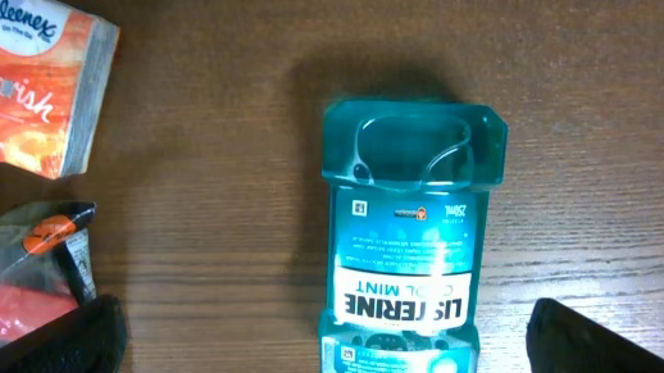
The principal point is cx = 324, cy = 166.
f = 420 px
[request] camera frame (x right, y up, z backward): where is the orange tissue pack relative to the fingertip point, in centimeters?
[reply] (-11.8, 8.3, -7.6)
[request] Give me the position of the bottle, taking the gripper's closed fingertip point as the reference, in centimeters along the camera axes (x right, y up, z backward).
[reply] (3.5, 4.0, -6.9)
